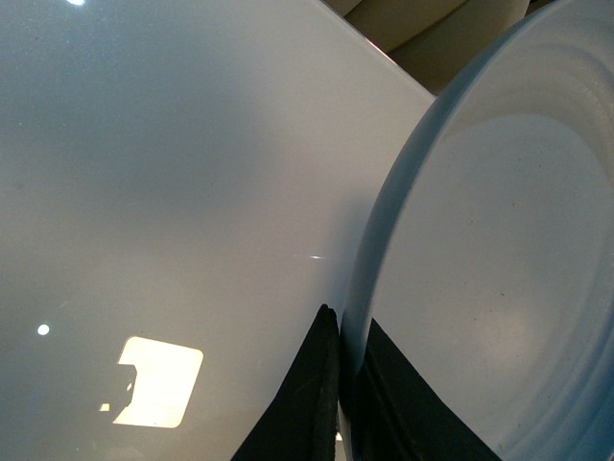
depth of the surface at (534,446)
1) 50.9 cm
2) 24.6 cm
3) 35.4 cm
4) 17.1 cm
4)
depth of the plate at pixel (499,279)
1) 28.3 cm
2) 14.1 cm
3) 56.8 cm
2)
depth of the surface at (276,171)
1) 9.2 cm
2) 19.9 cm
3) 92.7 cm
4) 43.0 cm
4)
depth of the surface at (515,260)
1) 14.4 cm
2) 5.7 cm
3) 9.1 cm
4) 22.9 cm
1)
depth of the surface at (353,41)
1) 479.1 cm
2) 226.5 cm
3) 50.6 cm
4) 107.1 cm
3)
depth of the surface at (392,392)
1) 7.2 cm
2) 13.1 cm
1)
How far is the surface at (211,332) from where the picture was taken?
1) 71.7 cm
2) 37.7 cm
2)
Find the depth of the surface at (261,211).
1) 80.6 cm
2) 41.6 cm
2)
